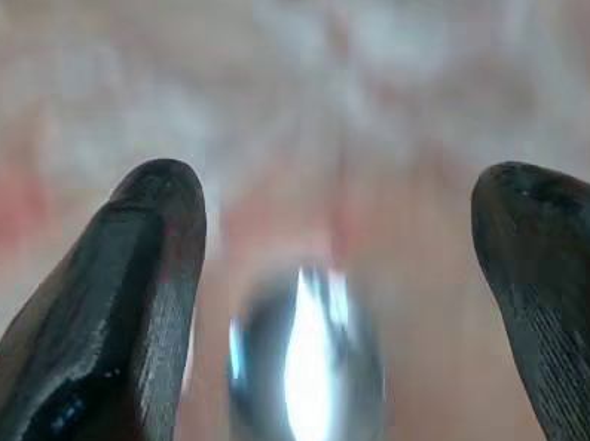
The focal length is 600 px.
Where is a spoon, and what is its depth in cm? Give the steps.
Position in the image: (305, 368)
Endpoints: (231, 412), (382, 412)
Span in the image = 382 - 231 = 151 px
Physical span ~ 3.8 cm
Distance = focal length * physical span / span in the image = 600 * 3.8 / 151 = 15.1 cm
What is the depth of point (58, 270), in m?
0.068
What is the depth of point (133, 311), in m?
0.061
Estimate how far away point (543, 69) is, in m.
0.275
